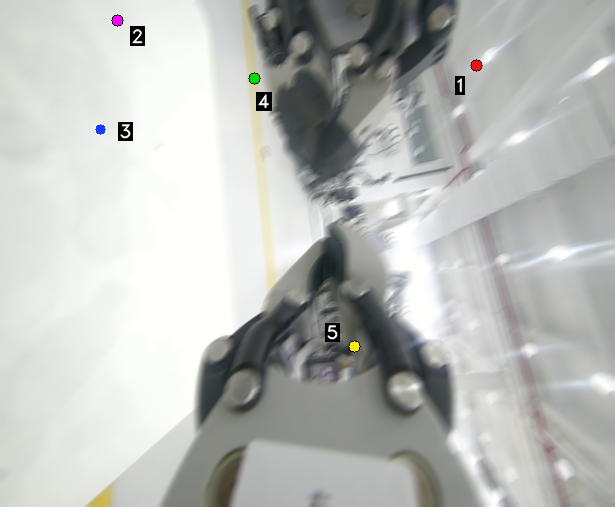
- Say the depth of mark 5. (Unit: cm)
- 9.0 cm
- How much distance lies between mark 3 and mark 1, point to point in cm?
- 641.3 cm
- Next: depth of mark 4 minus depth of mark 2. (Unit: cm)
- 245.0 cm
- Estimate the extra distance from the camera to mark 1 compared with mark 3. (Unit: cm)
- 416.7 cm
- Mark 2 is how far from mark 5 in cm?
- 60.2 cm
